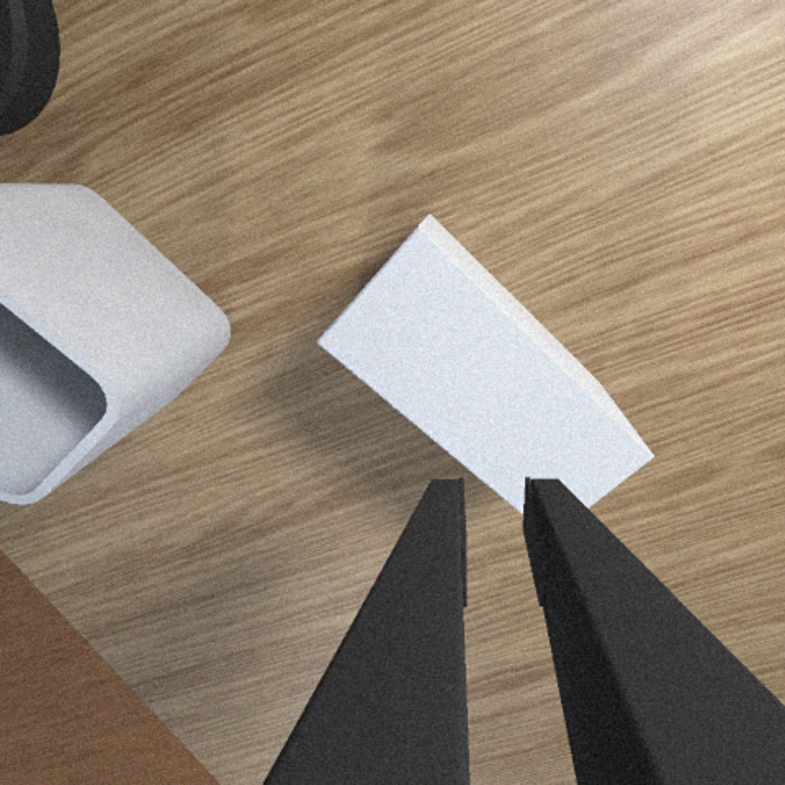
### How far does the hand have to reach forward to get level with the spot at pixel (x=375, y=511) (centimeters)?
~14.1 centimeters

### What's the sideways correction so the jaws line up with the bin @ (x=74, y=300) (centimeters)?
Left 14.3 centimeters

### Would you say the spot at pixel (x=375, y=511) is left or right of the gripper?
Left

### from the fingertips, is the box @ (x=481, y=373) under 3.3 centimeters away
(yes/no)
No

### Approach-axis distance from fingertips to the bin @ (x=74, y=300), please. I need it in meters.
~0.069 meters

